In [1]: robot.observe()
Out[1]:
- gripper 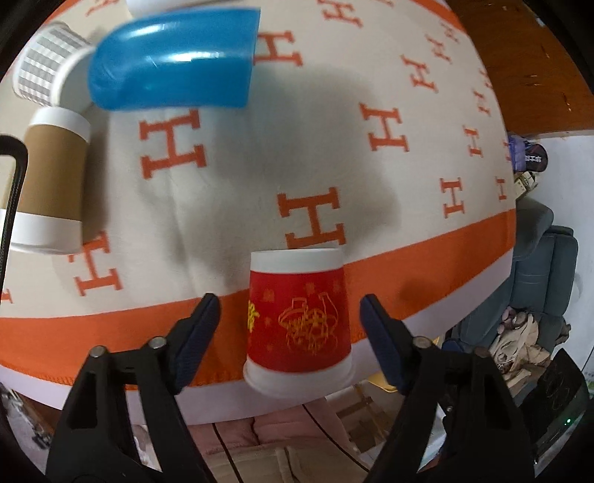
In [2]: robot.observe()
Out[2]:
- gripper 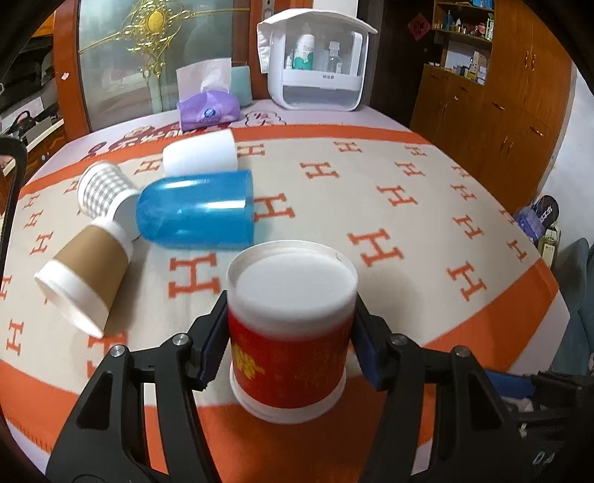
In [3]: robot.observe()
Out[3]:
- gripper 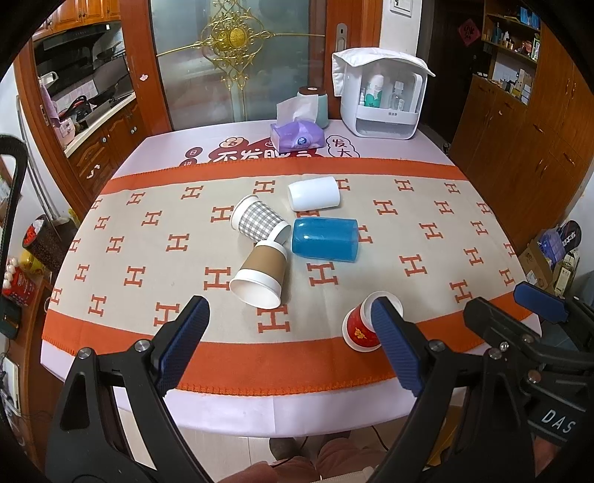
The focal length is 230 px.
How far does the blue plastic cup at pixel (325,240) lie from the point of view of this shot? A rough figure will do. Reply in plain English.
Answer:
The image puts the blue plastic cup at pixel (325,240) at a depth of 0.36 metres.
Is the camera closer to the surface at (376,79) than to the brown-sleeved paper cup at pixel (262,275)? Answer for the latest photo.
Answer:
No.
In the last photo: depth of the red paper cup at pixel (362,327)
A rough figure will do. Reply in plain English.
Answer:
The image puts the red paper cup at pixel (362,327) at a depth of 0.25 metres.
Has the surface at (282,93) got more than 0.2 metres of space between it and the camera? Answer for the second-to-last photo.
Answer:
Yes.
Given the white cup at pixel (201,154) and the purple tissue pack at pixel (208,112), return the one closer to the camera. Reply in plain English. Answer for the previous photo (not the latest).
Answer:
In the depth comparison of the white cup at pixel (201,154) and the purple tissue pack at pixel (208,112), the closer one is the white cup.
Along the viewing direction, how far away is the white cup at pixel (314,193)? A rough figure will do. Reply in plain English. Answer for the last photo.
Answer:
Relative to the camera, the white cup at pixel (314,193) sits at a depth of 0.43 metres.
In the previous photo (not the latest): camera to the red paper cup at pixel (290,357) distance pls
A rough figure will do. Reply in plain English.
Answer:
From the lens, the red paper cup at pixel (290,357) is about 0.08 metres away.
